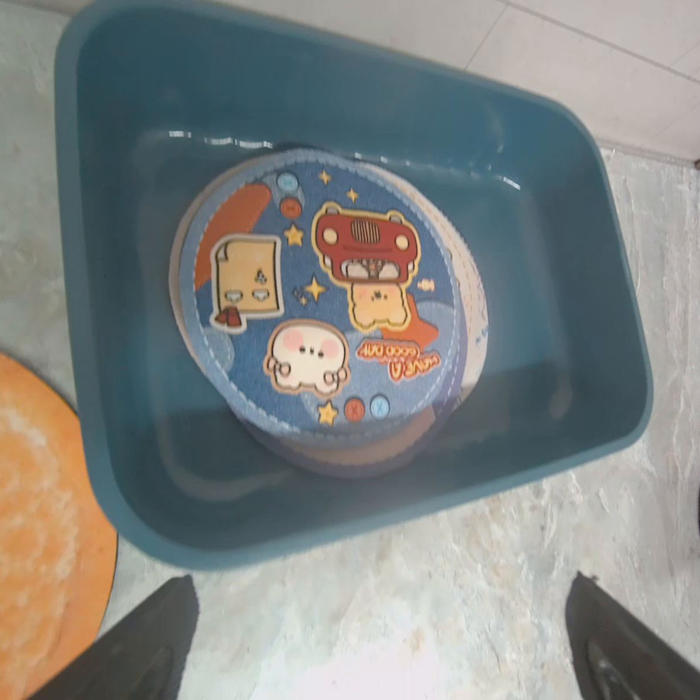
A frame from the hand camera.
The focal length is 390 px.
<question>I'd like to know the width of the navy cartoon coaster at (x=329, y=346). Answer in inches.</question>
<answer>About 7.1in.</answer>
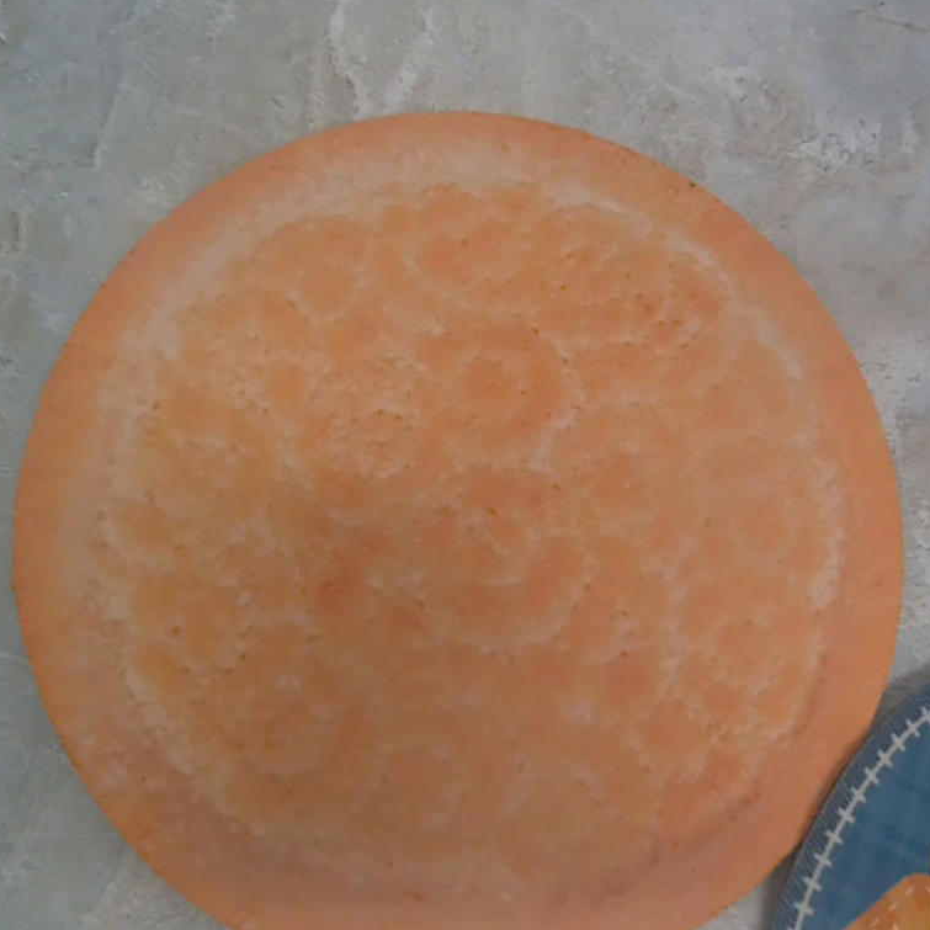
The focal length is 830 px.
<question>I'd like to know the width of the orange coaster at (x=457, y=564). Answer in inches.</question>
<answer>About 7.9in.</answer>
